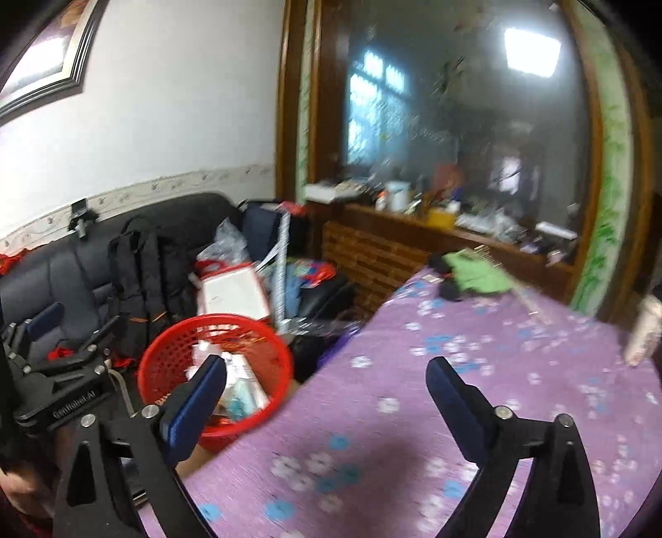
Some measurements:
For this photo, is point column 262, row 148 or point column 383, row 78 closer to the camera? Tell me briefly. Point column 383, row 78.
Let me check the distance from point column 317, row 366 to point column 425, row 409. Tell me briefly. Roughly 30.1 inches in a straight line.
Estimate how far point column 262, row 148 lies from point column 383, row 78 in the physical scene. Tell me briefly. roughly 34.2 inches
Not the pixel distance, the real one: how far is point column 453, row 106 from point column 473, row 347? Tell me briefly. Best guess: 37.1 inches.
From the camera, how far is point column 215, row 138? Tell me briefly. It's 45.5 inches away.
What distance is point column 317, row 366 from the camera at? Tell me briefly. Its depth is about 39.6 inches.
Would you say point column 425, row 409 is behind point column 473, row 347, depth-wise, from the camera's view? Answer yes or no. no
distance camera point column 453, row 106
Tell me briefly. 29.2 inches from the camera.
